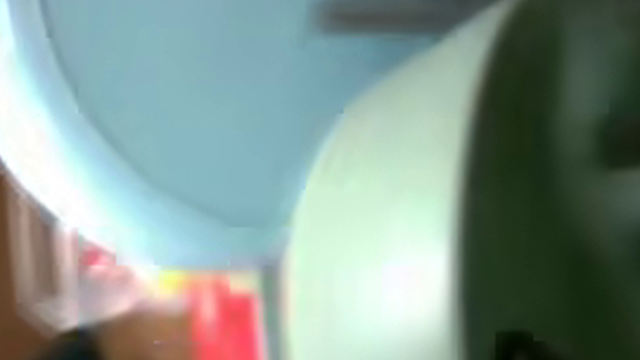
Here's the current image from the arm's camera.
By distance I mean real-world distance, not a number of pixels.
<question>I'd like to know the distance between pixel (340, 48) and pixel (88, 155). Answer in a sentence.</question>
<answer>The segment joining pixel (340, 48) and pixel (88, 155) has a length of 8.9 centimetres.</answer>
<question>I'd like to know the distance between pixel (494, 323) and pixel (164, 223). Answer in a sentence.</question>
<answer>The segment joining pixel (494, 323) and pixel (164, 223) has a length of 13.9 centimetres.</answer>
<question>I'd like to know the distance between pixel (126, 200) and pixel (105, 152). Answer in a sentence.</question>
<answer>The segment joining pixel (126, 200) and pixel (105, 152) has a length of 1.5 centimetres.</answer>
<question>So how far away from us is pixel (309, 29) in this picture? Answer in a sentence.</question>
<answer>In camera coordinates, pixel (309, 29) has a depth of 24.4 centimetres.</answer>
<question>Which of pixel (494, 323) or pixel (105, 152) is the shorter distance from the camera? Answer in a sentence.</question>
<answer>When pixel (494, 323) and pixel (105, 152) are compared by distance to the camera, the closer is pixel (494, 323).</answer>
